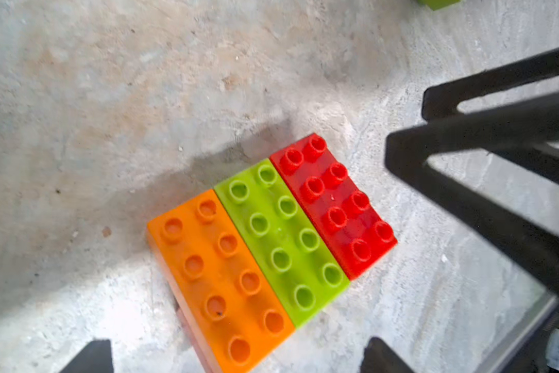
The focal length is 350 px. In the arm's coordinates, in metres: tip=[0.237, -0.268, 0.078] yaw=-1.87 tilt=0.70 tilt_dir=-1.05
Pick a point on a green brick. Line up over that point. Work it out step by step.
Green brick: at (296, 262)
Going straight down, the gripper lands at: (187, 303)
Offset right in the image ≈ 0.044 m
Offset up in the image ≈ 0.009 m
Image right, in the arm's axes = (cos(yaw), sin(yaw)) = (cos(-1.87), sin(-1.87)) = (-0.295, -0.956)
Image up, in the arm's axes = (-sin(yaw), cos(yaw)) = (0.956, -0.295)
Move = offset right × image right + offset up × image up = 0.044 × (-0.295, -0.956) + 0.009 × (0.956, -0.295) = (-0.004, -0.045) m
Goal = tip + move = (0.237, -0.268) + (-0.004, -0.045) = (0.233, -0.313) m
Length of the move = √((-0.004)² + (-0.045)²) = 0.045 m
Lined up to begin with (within 0.02 m)? 0.045 ≥ 0.02, so no
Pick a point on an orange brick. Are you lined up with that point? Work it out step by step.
Orange brick: at (241, 324)
Going straight down, the gripper lands at: (187, 303)
Offset right in the image ≈ 0.018 m
Offset up in the image ≈ -0.009 m
Image right, in the arm's axes = (cos(yaw), sin(yaw)) = (cos(-1.87), sin(-1.87)) = (-0.295, -0.956)
Image up, in the arm's axes = (-sin(yaw), cos(yaw)) = (0.956, -0.295)
Move = offset right × image right + offset up × image up = 0.018 × (-0.295, -0.956) + (-0.009) × (0.956, -0.295) = (-0.014, -0.015) m
Goal = tip + move = (0.237, -0.268) + (-0.014, -0.015) = (0.223, -0.283) m
Length of the move = √((-0.014)² + (-0.015)²) = 0.021 m
Lined up (within 0.02 m)? 0.021 ≥ 0.02, so no
